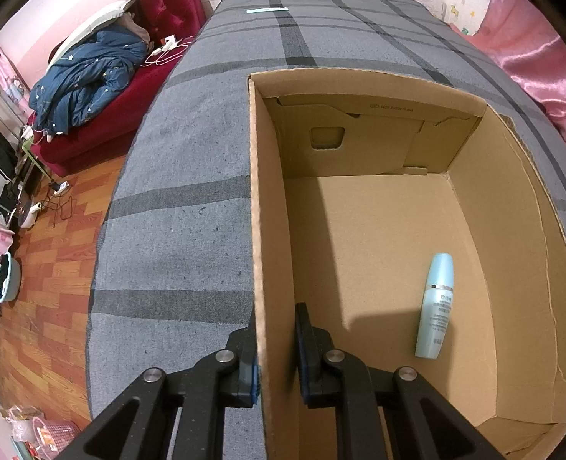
<question>Could you estimate how far the spot at pixel 442,356 is from the camera (cm)? Just the number.</question>
<answer>14.6</answer>
<question>Which is nearer to the camera, would you say: the cardboard box at 260,253 or the pale blue bottle at 437,307?</question>
<answer>cardboard box</answer>
<question>Judge whether the spot at pixel 203,373 lies more than 10 cm away from the camera. Yes or no?</question>
<answer>No</answer>
